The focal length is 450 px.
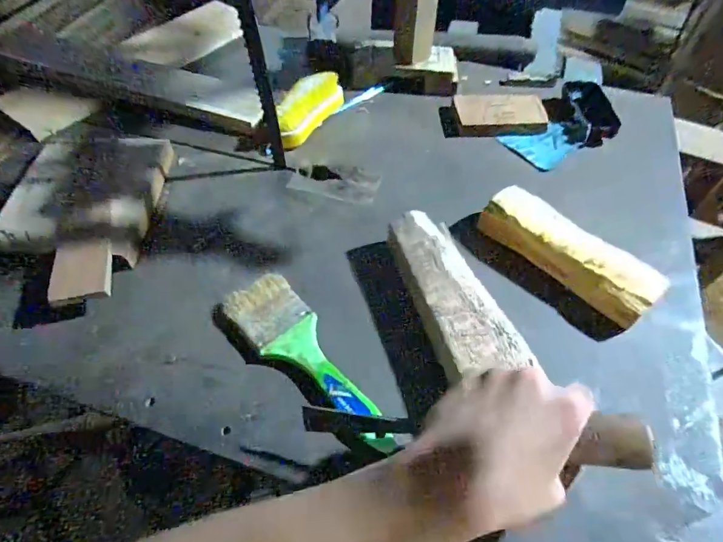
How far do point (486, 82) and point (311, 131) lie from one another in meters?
0.28

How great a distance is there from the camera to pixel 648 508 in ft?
1.09

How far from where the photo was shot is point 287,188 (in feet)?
1.72

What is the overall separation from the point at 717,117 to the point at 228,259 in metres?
1.15

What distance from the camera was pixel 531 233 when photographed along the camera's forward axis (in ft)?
1.44

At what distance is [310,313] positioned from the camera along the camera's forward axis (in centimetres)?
40.7

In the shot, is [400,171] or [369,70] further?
[369,70]

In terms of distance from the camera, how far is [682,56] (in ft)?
3.37

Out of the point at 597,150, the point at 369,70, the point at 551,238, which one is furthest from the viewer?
the point at 597,150

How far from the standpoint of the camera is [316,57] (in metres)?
0.63

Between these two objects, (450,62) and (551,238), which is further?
(450,62)

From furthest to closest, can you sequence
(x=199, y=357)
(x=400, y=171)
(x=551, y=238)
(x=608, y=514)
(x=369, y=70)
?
(x=369, y=70), (x=400, y=171), (x=551, y=238), (x=199, y=357), (x=608, y=514)

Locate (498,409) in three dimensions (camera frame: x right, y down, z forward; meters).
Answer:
(0.082, 0.082, 0.265)

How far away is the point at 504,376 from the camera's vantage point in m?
0.28

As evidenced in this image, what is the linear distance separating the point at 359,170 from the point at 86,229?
298mm

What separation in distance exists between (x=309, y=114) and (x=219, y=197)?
0.527 feet

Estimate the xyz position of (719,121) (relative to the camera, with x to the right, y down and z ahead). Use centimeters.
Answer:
(81.9, -34.2, 102.1)

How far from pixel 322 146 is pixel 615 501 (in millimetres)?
473

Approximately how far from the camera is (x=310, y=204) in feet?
1.68

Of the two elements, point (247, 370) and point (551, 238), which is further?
point (551, 238)

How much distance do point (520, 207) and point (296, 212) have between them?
0.24 meters

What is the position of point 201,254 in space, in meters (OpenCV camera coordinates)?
(-0.166, -0.017, 0.461)

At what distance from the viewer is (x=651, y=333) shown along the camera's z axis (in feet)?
1.37
